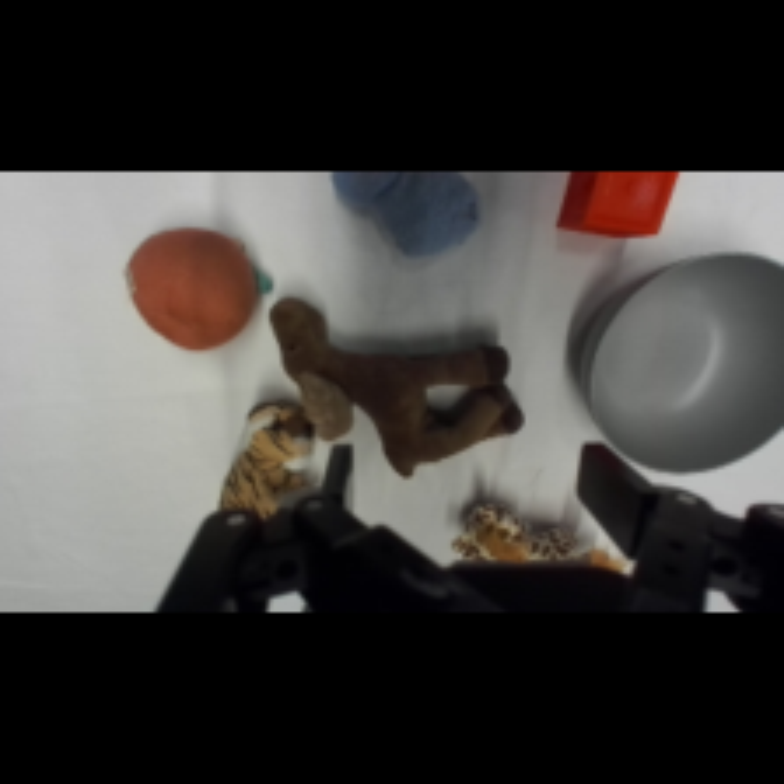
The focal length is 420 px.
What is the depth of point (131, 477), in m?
0.423
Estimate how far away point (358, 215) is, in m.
0.351
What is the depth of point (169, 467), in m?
0.421
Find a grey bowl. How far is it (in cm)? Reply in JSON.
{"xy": [680, 372], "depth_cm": 38.8}
